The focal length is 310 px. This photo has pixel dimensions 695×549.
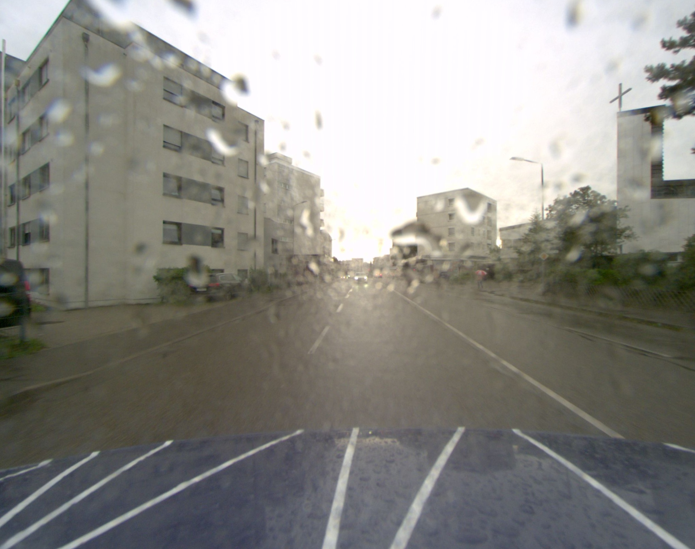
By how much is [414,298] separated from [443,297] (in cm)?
210

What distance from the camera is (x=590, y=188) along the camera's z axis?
17.8m

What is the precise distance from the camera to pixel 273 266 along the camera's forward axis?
92.5ft

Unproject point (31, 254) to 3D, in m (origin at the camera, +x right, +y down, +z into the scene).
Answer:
(-18.66, -1.19, 19.07)

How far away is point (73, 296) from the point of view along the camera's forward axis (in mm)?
16114

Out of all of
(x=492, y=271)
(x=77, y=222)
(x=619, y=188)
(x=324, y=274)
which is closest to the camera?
(x=77, y=222)

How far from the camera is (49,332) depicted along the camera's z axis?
31.8 ft

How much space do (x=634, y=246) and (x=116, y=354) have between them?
41.6 meters

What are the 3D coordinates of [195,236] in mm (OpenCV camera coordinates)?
(-9662, -2428, 20156)

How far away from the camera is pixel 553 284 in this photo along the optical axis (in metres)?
18.3

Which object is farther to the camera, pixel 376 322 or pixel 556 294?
pixel 556 294

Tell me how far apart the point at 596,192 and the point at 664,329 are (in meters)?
12.3

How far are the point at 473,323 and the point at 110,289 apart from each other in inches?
729

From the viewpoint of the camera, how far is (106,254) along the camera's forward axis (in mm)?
17199

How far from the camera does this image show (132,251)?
1734cm

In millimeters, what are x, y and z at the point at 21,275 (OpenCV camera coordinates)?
(-7453, 20, 7375)

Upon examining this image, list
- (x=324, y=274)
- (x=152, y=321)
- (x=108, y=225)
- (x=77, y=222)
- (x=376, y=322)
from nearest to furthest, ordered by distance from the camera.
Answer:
(x=376, y=322) < (x=152, y=321) < (x=77, y=222) < (x=108, y=225) < (x=324, y=274)

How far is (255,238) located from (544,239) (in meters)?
32.5

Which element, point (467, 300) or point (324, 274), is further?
point (324, 274)

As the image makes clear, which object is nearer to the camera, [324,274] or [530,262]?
[530,262]

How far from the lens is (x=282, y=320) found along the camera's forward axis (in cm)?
1084

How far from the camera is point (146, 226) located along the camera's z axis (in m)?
17.8

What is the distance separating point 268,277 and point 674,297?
2100cm
